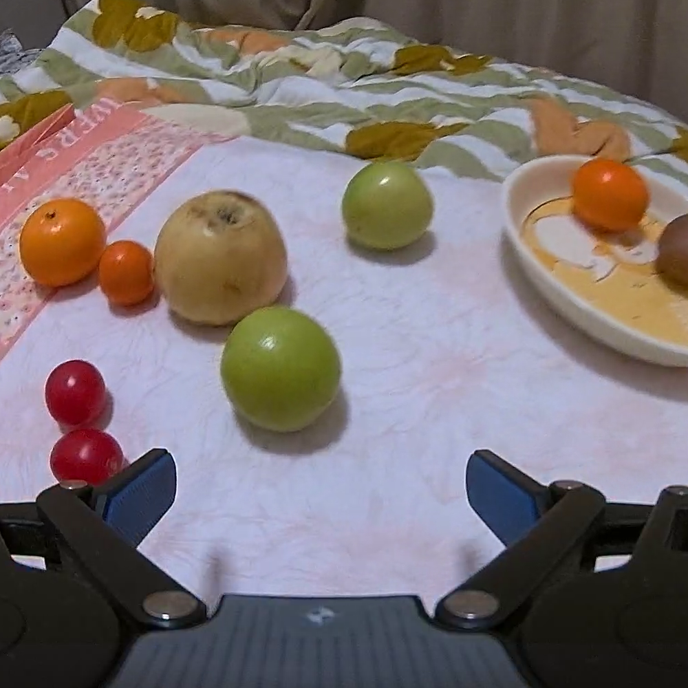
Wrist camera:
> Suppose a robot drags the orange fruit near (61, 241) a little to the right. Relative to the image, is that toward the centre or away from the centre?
toward the centre
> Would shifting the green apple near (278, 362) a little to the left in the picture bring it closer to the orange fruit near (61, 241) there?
yes
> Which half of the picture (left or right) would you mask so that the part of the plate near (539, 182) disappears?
right
